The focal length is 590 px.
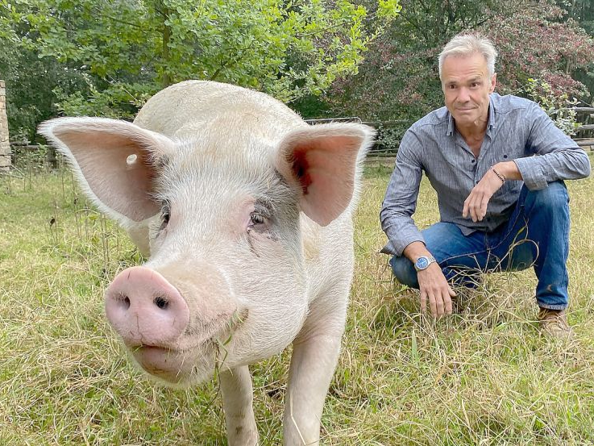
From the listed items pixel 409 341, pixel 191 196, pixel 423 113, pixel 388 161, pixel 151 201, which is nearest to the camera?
pixel 191 196

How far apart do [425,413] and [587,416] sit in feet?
1.84

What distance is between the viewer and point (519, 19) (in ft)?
34.4

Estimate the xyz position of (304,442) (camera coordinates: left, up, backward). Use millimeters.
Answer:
(-25, -754, -2043)

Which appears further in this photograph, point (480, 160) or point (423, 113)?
point (423, 113)

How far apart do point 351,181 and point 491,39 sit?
9.09 metres

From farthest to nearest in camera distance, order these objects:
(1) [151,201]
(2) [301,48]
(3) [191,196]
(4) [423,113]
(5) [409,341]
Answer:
(4) [423,113] → (2) [301,48] → (5) [409,341] → (1) [151,201] → (3) [191,196]

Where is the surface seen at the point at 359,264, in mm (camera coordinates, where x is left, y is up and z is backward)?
(-420, -280, -3972)

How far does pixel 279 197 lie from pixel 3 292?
8.53 feet

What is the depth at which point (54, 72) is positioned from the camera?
21829mm

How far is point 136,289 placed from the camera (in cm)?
138

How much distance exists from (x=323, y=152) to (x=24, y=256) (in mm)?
3532

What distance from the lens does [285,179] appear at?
195cm

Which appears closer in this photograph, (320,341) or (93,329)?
(320,341)

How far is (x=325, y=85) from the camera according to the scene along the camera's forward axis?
7.30m

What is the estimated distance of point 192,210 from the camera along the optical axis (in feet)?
5.75

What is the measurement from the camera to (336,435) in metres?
2.20

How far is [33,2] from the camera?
20.1 ft

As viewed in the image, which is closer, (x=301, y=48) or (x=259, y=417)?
(x=259, y=417)

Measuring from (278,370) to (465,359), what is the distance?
852 mm

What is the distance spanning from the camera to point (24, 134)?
16408mm

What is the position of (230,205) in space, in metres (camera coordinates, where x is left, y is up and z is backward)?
(0.20, 0.05, -1.77)

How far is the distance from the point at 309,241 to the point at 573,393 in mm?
1162
